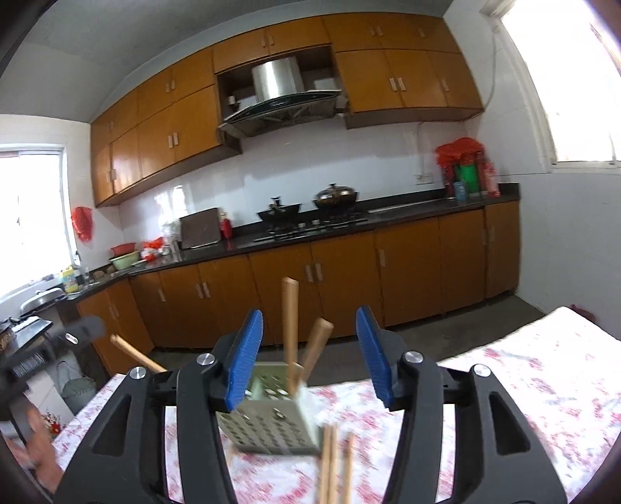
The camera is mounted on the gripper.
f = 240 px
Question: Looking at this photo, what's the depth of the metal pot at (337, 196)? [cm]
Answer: 142.6

